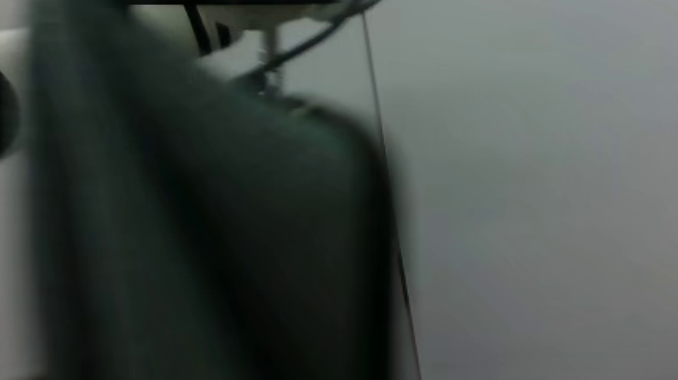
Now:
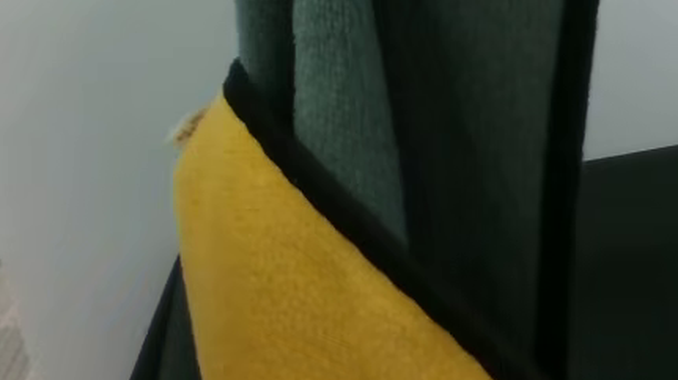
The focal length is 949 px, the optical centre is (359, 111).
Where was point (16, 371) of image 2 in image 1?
out of view
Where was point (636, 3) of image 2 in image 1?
[604, 238]
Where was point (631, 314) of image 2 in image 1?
out of view
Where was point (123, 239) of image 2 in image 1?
out of view
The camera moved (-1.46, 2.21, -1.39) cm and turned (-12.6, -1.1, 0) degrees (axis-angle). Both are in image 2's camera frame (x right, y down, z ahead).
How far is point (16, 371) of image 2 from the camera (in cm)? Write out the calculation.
Match in image 1: out of view, so can't triangulate
Depth ≈ 267.2 cm
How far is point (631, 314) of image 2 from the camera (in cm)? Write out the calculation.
Match in image 1: out of view, so can't triangulate
Depth ≈ 63.0 cm
